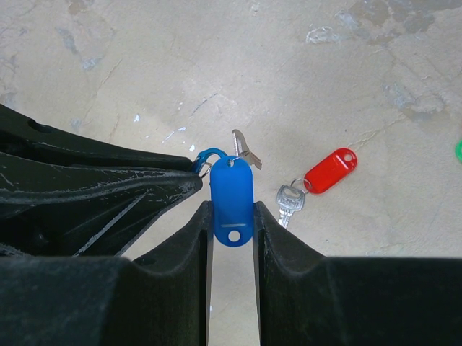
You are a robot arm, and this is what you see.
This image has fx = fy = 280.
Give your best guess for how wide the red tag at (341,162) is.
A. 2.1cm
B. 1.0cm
A
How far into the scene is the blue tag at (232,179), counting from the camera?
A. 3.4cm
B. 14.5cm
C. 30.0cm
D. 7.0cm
B
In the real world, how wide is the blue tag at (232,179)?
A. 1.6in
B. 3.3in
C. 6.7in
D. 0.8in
D
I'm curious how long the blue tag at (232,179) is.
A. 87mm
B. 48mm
B
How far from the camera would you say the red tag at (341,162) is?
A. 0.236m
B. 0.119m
A
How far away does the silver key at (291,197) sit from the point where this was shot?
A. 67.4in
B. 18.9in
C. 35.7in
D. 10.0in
D
